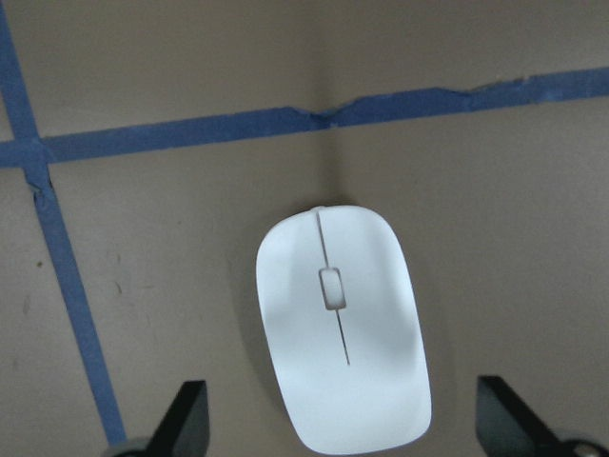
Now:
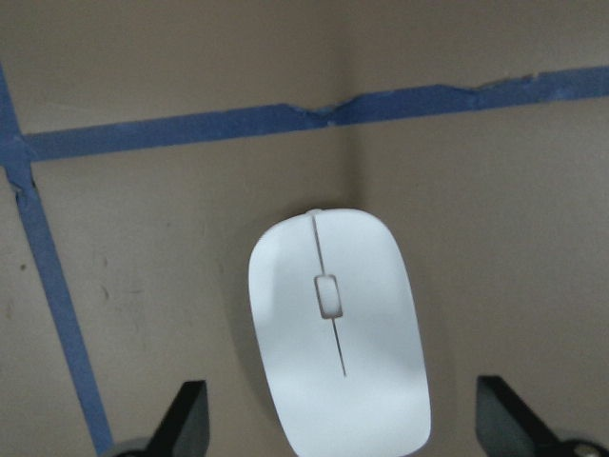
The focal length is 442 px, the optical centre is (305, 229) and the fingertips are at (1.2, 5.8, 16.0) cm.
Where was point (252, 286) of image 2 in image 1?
[260, 279]
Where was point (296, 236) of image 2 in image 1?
[301, 232]
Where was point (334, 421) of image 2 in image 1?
[339, 410]
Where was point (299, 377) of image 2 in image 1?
[305, 368]
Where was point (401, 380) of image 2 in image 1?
[402, 369]
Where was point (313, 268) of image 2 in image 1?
[318, 262]
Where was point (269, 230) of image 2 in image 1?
[275, 227]
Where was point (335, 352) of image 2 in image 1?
[339, 342]
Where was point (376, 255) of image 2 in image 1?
[377, 249]
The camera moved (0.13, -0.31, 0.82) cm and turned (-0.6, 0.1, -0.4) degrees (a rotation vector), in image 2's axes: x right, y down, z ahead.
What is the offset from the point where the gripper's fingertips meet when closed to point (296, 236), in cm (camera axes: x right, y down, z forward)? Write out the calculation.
Same point in image 1: (301, 232)
Lens distortion: small
With the camera's turn undone = (301, 232) rotated by (0.6, -0.1, 0.4) degrees = (300, 227)
Parallax in y = 227 - 236 = -9 px, too small to triangulate
Depth by eye ≈ 15.2 cm
Right of the camera = (x - centre x) × depth / focal length = (296 - 305) × 15.2 / 442 = -0.3 cm
Down from the camera = (y - centre y) × depth / focal length = (236 - 229) × 15.2 / 442 = 0.2 cm
Offset = (right, down, depth) - fingertips = (-0.3, 0.2, 15.2) - (1.2, 5.8, 16.0) = (-1.5, -5.6, -0.8) cm
Would closing now pinch that exact spot? no
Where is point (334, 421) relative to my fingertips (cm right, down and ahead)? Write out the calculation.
Same point in image 1: (339, 410)
Lens distortion: small
With the camera's turn undone = (339, 410) rotated by (0.6, -0.1, 0.4) degrees = (337, 405)
Parallax in y = 405 - 421 = -16 px
Pixels from centre = 405 - 229 = 176 px
Depth = (focal length × move down - pixels from centre × move ahead) / parallax = (442 × (-0.31) - 176 × 0.82) / (-16) = (-137.02 - 144.32) / (-16) = -281.34 / (-16) = 17.6 cm
Right of the camera = (x - centre x) × depth / focal length = (334 - 305) × 17.6 / 442 = 1.2 cm
Down from the camera = (y - centre y) × depth / focal length = (421 - 229) × 17.6 / 442 = 7.6 cm
Offset = (right, down, depth) - fingertips = (1.2, 7.6, 17.6) - (1.2, 5.8, 16.0) = (0.0, 1.8, 1.6) cm
Would closing now pinch that exact spot? no
